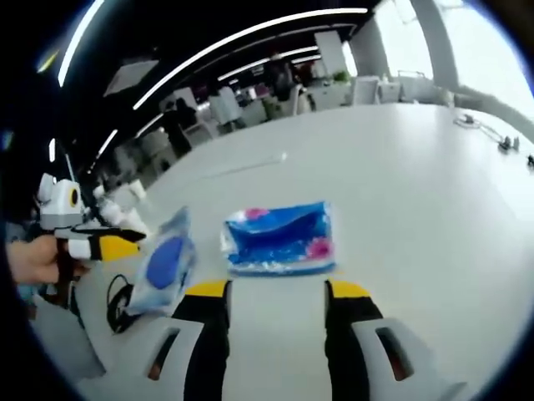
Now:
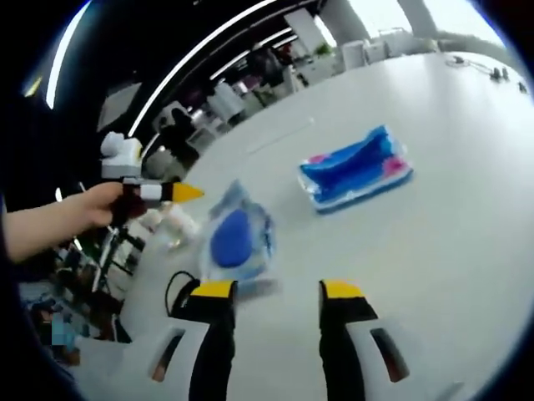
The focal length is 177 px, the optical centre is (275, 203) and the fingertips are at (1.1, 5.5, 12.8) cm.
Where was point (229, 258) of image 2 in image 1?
[156, 279]
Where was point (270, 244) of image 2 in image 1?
[184, 284]
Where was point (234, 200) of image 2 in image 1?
[179, 224]
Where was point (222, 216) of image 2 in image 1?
[165, 237]
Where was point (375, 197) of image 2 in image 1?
[289, 278]
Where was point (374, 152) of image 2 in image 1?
[308, 225]
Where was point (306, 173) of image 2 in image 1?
[230, 229]
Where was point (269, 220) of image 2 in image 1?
[193, 259]
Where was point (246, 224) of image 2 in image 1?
[178, 254]
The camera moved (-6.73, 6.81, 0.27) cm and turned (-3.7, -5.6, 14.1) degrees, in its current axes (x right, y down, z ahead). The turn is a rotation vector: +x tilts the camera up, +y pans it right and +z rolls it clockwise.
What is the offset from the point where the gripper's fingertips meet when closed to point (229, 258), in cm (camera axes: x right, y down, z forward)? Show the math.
Match in image 1: (156, 279)
Lens distortion: too large to triangulate
Estimated depth: about 23.0 cm
Right of the camera: about -6.3 cm
Down from the camera: about 7.6 cm
From the fingertips = (right, down, depth) - fingertips = (-6.3, 7.6, 23.0) - (1.1, 5.5, 12.8) = (-7.4, 2.1, 10.2) cm
Between the fingers? no
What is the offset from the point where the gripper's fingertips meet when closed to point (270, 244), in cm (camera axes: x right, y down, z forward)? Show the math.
Match in image 1: (184, 284)
Lens distortion: too large to triangulate
Estimated depth: about 21.3 cm
Right of the camera = (x - centre x) * depth / focal length = (270 - 275) * 21.3 / 177 = -0.6 cm
Down from the camera = (y - centre y) * depth / focal length = (244 - 203) * 21.3 / 177 = 4.9 cm
From the fingertips = (right, down, depth) - fingertips = (-0.6, 4.9, 21.3) - (1.1, 5.5, 12.8) = (-1.7, -0.6, 8.5) cm
Between the fingers? no
